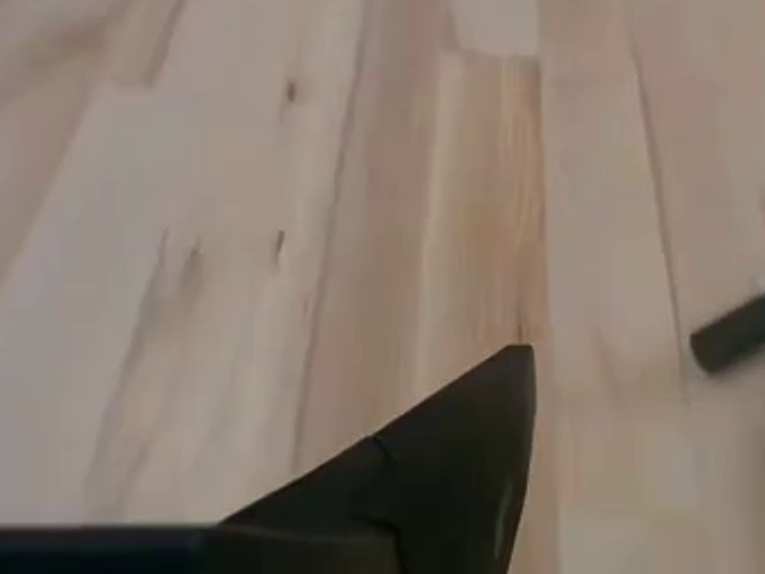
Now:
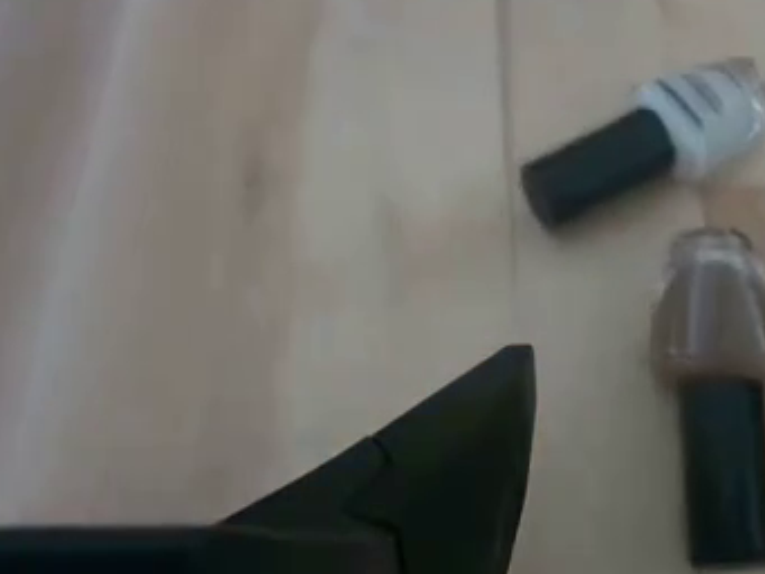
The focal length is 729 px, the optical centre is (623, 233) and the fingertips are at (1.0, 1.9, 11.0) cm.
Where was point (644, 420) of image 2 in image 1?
out of view
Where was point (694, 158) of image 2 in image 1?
out of view
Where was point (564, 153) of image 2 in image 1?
[716, 325]
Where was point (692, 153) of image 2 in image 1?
out of view
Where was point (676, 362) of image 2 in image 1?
out of view
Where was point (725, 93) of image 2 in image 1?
out of view
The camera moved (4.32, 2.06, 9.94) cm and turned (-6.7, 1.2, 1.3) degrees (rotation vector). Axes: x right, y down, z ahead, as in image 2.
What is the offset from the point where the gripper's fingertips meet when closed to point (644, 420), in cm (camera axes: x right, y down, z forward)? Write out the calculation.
Same point in image 1: out of view, so can't triangulate
Depth ~ 15.1 cm
Right of the camera = (x - centre x) * depth / focal length = (644 - 623) * 15.1 / 729 = 0.4 cm
Down from the camera = (y - centre y) * depth / focal length = (420 - 233) * 15.1 / 729 = 3.9 cm
From the fingertips = (right, down, depth) - fingertips = (0.4, 3.9, 15.1) - (1.0, 1.9, 11.0) = (-0.6, 2.0, 4.1) cm
Would closing now pinch that exact spot? no
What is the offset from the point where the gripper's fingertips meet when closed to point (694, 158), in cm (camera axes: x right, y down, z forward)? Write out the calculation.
Same point in image 1: out of view, so can't triangulate
Depth ~ 17.3 cm
Right of the camera = (x - centre x) * depth / focal length = (694 - 623) * 17.3 / 729 = 1.7 cm
Down from the camera = (y - centre y) * depth / focal length = (158 - 233) * 17.3 / 729 = -1.8 cm
From the fingertips = (right, down, depth) - fingertips = (1.7, -1.8, 17.3) - (1.0, 1.9, 11.0) = (0.7, -3.7, 6.3) cm
Would closing now pinch that exact spot? no
